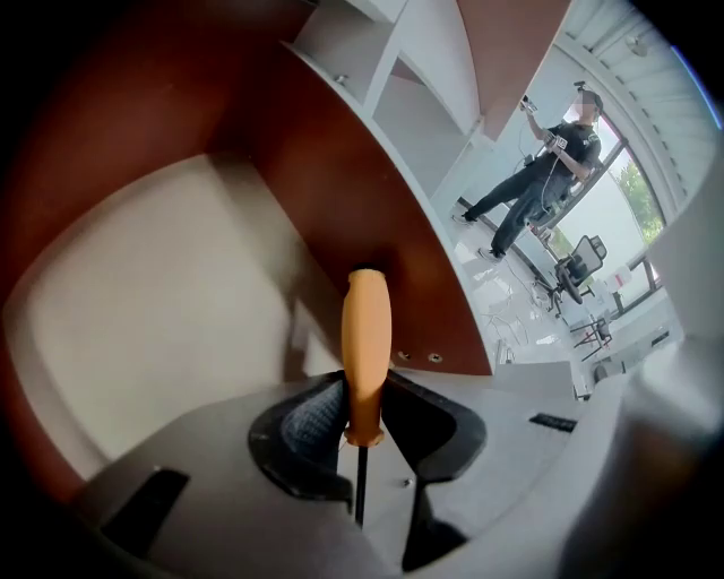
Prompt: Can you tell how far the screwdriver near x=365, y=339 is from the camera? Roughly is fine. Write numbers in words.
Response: Eighty-six millimetres

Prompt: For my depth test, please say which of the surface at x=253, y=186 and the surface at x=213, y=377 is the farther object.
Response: The surface at x=253, y=186

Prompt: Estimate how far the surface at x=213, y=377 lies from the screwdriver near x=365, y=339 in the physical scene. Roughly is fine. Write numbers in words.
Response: One hundred millimetres

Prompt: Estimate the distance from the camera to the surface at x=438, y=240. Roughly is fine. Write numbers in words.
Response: Seventy-nine millimetres

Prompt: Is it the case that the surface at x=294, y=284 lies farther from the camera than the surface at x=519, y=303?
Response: No

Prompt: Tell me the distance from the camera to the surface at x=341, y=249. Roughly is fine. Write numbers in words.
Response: One hundred twenty-one millimetres

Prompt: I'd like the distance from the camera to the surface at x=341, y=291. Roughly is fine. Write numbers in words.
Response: One hundred forty-nine millimetres

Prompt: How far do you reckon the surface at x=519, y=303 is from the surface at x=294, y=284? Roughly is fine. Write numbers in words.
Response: One thousand nine hundred ninety-nine millimetres

